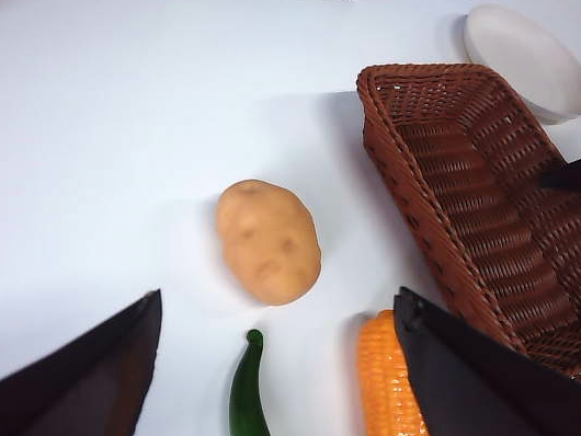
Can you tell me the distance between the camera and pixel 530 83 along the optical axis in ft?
2.173

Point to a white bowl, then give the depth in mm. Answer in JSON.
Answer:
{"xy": [527, 57], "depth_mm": 696}

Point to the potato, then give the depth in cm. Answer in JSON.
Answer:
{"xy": [268, 240], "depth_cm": 31.3}

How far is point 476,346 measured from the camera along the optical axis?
98 millimetres

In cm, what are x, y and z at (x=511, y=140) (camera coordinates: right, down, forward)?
(21.7, -7.6, 49.5)

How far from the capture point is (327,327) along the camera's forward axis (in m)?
0.371

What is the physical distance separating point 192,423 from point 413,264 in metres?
0.224

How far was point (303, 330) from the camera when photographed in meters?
0.363

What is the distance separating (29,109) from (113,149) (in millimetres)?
68

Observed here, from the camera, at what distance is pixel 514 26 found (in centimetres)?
71.3

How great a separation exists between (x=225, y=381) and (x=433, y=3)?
0.593 metres

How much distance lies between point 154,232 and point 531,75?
1.850ft

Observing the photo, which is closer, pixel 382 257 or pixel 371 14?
pixel 382 257

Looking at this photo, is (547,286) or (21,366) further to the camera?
(547,286)

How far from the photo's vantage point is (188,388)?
31.5 centimetres

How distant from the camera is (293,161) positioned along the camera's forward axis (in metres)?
0.442

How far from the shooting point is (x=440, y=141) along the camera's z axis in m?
0.509

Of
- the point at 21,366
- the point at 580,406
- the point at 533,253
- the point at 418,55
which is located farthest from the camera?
the point at 418,55

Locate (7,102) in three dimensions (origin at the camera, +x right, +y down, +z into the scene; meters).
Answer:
(-0.212, -0.087, 0.367)

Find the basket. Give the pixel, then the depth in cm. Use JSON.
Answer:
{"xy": [468, 193], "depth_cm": 48.2}
